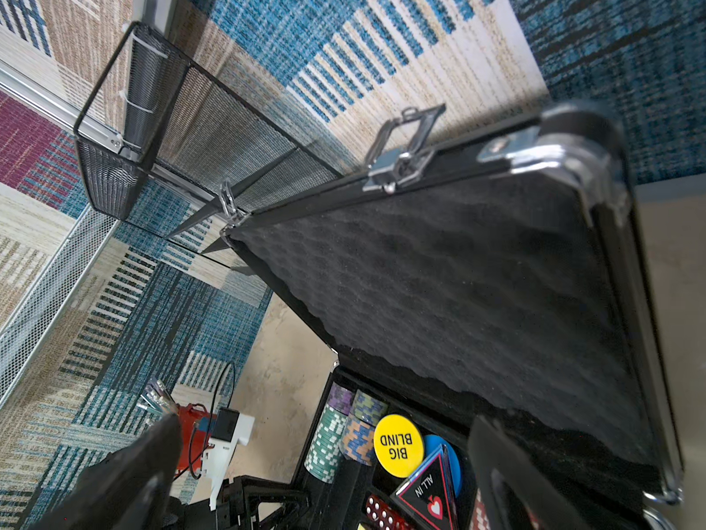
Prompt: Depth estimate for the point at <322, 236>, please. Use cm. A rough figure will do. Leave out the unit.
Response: 19

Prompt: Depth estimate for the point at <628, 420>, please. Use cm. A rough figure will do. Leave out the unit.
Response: 15

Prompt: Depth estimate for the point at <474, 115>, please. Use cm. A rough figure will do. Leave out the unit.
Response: 30

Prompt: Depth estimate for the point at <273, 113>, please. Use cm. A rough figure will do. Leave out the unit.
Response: 38

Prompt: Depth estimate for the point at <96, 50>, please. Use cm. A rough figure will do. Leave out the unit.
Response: 36

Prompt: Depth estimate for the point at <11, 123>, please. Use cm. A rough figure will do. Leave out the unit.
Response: 47

